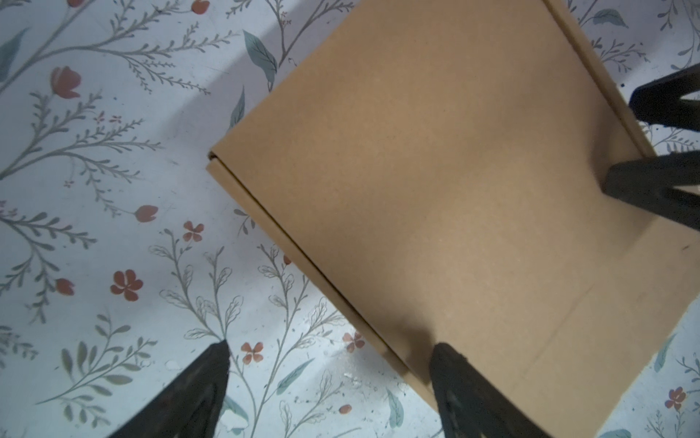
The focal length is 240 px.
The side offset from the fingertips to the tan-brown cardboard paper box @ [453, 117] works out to 5 cm right.
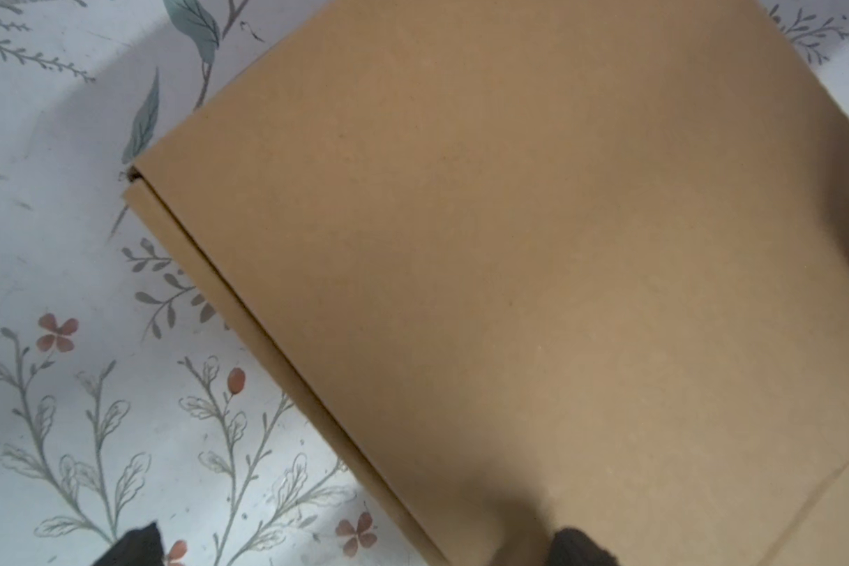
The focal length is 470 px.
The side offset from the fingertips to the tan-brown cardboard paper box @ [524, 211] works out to 4 cm right.
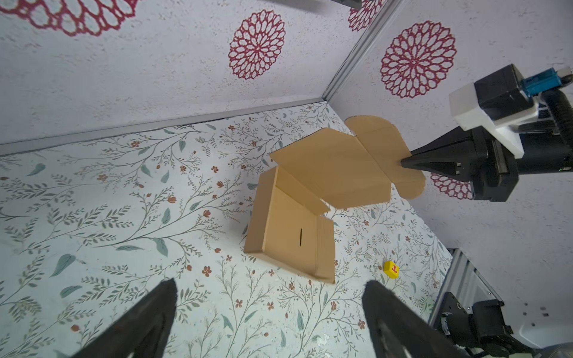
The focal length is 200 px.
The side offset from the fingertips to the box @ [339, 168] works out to 11 cm right.
